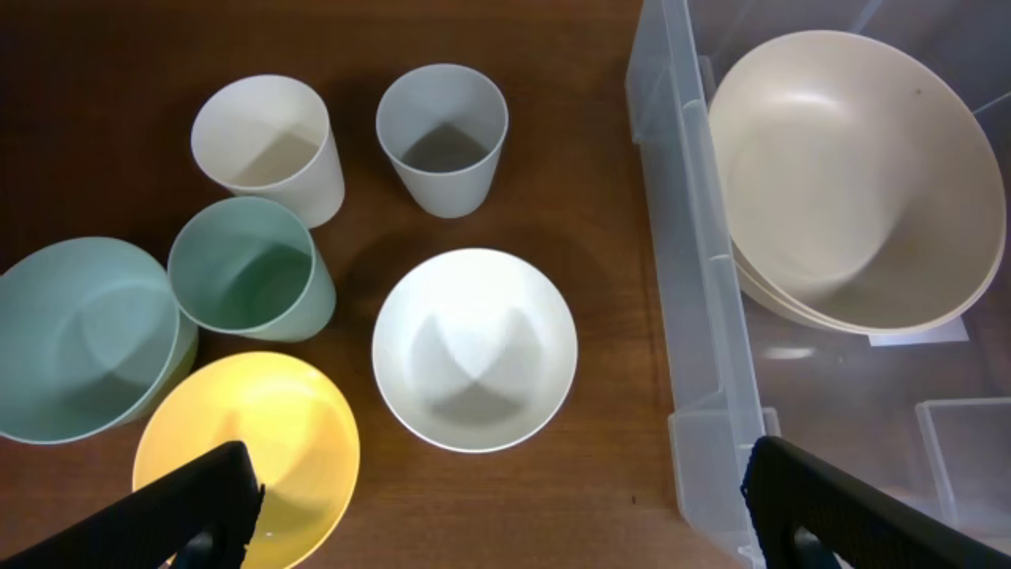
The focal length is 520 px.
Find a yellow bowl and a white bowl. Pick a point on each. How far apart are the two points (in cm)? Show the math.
Yellow bowl: at (261, 400), depth ≈ 32.6 cm
White bowl: at (476, 350), depth ≈ 34.5 cm
Gap across the image ≈ 13.9 cm
Depth gap = 34.5 - 32.6 = 1.9 cm
Total distance = √(gap across the image² + depth gap²) = √(13.9² + 1.9²) = 14.0 cm
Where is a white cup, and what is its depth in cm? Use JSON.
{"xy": [261, 139], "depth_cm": 34.0}
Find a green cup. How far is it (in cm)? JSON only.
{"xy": [247, 269], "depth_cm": 33.4}
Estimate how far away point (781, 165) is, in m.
0.389
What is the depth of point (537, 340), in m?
0.347
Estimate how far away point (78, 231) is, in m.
0.360
